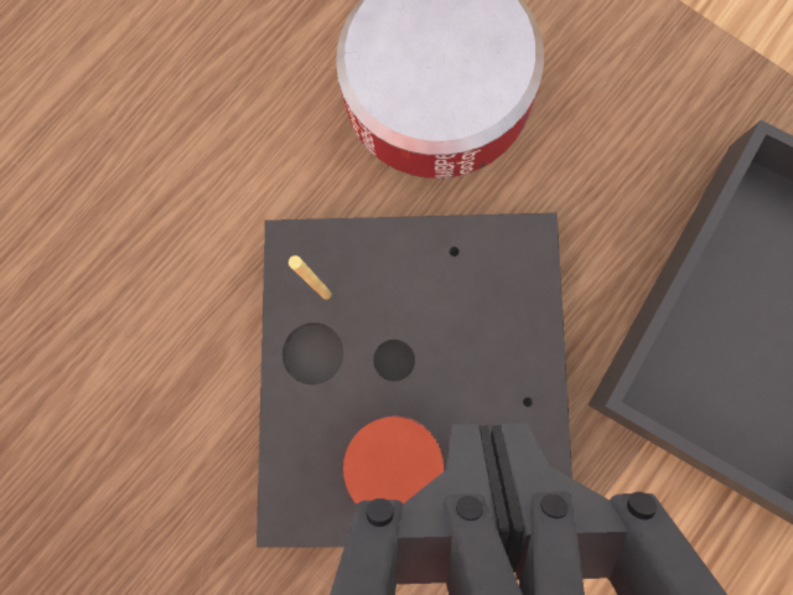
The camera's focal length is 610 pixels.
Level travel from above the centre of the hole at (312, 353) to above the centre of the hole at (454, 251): 2.9 in
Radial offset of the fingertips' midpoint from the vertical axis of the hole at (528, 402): 1.2 in
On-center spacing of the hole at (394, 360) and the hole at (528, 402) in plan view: 2.2 in
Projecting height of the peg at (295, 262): 2.4 in
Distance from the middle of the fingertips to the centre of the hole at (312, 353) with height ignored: 2.6 in
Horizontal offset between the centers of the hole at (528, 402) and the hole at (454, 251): 2.7 in
